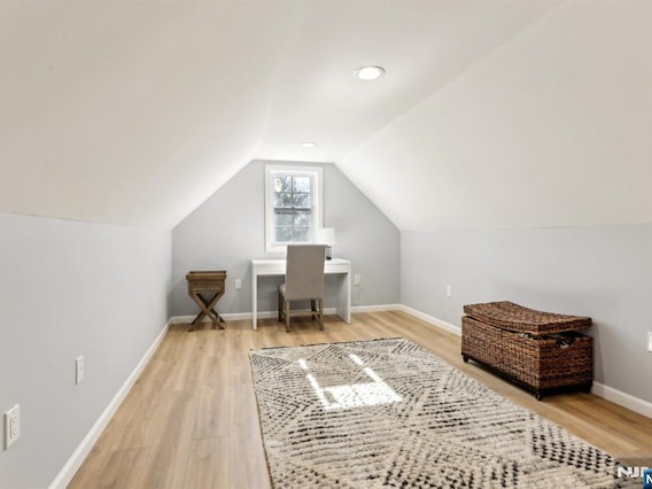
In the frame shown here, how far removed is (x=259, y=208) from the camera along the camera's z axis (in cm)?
451

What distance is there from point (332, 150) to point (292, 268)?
143 centimetres

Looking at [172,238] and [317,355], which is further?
[172,238]

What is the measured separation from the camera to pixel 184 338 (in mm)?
3608

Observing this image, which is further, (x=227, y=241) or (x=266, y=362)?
(x=227, y=241)

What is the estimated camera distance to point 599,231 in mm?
2344

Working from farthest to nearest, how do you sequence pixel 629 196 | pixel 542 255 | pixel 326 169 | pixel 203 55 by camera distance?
1. pixel 326 169
2. pixel 542 255
3. pixel 629 196
4. pixel 203 55

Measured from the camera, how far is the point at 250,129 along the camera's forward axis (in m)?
2.77

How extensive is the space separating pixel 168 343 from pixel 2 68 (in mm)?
3165

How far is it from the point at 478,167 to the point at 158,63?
7.58 feet

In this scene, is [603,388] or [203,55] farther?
[603,388]

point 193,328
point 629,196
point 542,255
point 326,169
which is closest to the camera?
point 629,196

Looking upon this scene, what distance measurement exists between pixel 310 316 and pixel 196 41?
3.78 metres

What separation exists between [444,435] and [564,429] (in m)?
0.64

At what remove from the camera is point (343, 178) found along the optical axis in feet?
15.8

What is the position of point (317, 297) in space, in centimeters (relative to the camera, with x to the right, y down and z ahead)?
(-10, 59, 391)

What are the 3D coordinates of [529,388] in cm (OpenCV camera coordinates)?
(132, 94, 232)

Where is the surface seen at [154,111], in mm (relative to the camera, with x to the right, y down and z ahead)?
(-658, -508, 1340)

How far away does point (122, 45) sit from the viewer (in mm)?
891

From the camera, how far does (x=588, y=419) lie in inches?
79.1

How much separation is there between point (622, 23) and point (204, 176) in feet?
8.78

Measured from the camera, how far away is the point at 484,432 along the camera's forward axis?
183cm

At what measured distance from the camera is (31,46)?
68 cm
